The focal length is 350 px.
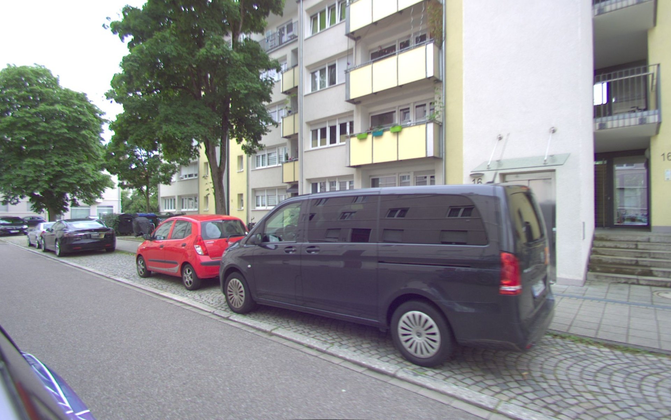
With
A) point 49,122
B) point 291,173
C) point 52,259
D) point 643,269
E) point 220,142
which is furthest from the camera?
point 49,122

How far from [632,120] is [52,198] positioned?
48631 mm

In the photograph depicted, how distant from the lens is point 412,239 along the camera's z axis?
11.7 feet

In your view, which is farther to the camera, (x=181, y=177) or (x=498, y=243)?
(x=181, y=177)

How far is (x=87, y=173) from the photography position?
3645 cm

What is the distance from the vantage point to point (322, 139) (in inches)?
678

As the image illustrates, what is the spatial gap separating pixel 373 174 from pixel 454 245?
1226 cm

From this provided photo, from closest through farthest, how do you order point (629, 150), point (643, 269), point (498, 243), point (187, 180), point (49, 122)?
point (498, 243) < point (643, 269) < point (629, 150) < point (187, 180) < point (49, 122)

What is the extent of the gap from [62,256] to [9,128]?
37.0 metres

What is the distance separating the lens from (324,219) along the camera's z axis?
21.3ft

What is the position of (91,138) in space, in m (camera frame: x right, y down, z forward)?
(-25.56, -7.26, 37.27)

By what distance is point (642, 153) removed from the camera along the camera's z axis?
1132 centimetres

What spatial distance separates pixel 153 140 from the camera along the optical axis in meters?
17.5

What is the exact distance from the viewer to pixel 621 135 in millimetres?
9292

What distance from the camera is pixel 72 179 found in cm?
3580

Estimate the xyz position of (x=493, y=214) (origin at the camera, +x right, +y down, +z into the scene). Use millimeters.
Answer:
(1481, 46, 3159)

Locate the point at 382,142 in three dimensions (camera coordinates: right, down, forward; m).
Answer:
(2.01, -2.48, 13.53)

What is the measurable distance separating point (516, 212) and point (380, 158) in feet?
34.8

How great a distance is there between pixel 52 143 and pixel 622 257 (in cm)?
4539

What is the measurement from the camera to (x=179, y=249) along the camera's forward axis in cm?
741

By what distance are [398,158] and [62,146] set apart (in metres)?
38.0

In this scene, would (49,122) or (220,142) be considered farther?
(49,122)

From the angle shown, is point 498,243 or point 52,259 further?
point 52,259
